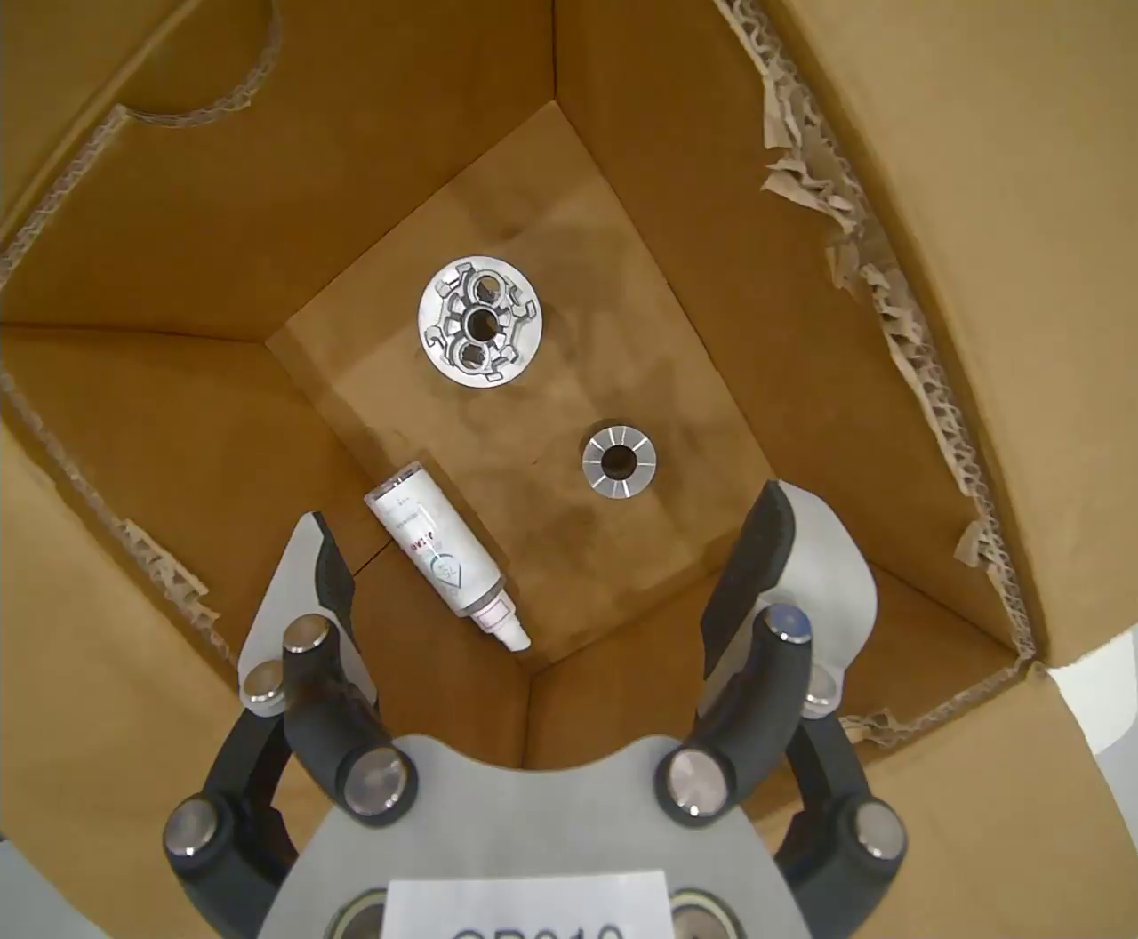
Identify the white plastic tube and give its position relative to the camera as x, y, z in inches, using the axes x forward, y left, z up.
(10.1, 2.6, -2.1)
